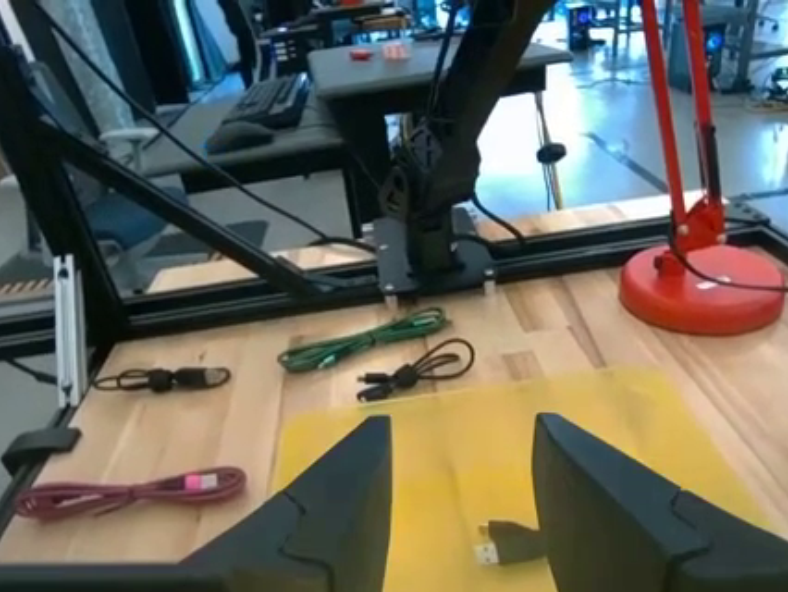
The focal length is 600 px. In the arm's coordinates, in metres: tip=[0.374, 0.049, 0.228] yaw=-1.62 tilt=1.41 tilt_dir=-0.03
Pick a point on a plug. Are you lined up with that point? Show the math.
Plug: at (515, 546)
Spot straight below the gripper: below the image
Offset right in the image ~ 0.026 m
Offset up in the image ~ 0.165 m
Image right, in the arm's axes = (cos(yaw), sin(yaw)) = (cos(-1.62), sin(-1.62)) = (-0.049, -0.999)
Image up, in the arm's axes = (-sin(yaw), cos(yaw)) = (0.999, -0.049)
Move = offset right * image right + offset up * image up = 0.026 * (-0.049, -0.999) + 0.165 * (0.999, -0.049) = (0.164, -0.034) m
Goal = tip + move = (0.374, 0.049) + (0.164, -0.034) = (0.538, 0.015) m
Distance to move = sqrt(0.164**2 + (-0.034)**2) = 0.167 m
Lined up (within 0.02 m)? 0.167 >= 0.02, so no
